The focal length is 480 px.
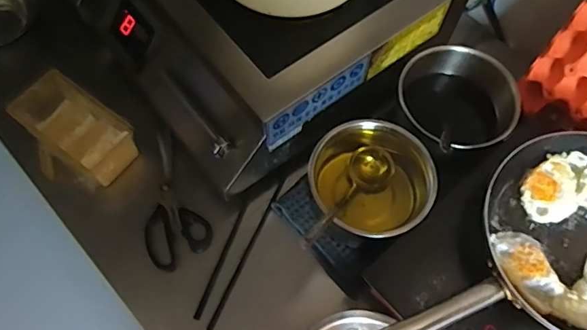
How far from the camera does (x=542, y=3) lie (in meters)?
0.846

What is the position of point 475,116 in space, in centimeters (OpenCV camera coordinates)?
(29.9, -7.9, 80.9)

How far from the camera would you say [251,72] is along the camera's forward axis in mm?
647

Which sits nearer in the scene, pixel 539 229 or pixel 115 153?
pixel 539 229

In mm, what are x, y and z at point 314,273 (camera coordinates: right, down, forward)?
(36, 192, 847)

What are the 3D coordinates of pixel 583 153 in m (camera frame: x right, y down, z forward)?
(0.403, -0.015, 0.688)

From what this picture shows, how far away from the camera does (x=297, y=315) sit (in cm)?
82.3

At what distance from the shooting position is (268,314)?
77.3 cm

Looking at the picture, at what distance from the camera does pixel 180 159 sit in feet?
2.536

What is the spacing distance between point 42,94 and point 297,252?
1.602 feet

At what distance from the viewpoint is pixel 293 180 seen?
79.3 centimetres

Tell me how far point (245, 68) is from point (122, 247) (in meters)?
0.320

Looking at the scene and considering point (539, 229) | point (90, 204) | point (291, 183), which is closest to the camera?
point (539, 229)

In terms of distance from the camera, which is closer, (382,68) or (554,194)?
(554,194)

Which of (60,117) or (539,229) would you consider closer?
(539,229)

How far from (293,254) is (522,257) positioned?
1.144ft

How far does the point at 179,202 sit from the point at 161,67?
20.7cm

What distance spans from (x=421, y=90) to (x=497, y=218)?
0.822ft

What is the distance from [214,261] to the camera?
2.356ft

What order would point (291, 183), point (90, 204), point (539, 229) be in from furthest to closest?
point (291, 183)
point (90, 204)
point (539, 229)

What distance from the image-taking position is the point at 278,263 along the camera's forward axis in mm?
785

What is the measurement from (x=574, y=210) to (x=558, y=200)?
26mm

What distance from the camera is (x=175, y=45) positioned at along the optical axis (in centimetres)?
74.7
